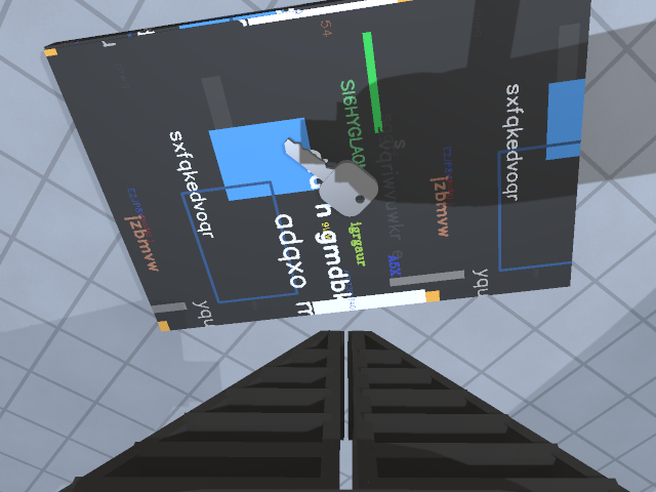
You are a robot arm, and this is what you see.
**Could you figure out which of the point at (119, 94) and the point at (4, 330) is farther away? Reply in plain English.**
Comparing the point at (4, 330) and the point at (119, 94), the more distant object is the point at (4, 330).

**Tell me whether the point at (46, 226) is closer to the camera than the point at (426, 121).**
Nope.

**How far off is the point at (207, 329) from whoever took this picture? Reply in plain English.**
The scene depth at the point at (207, 329) is 11.3 inches.

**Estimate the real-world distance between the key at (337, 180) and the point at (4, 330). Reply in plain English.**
In the real scene, the key at (337, 180) and the point at (4, 330) are separated by 7.9 inches, point to point.

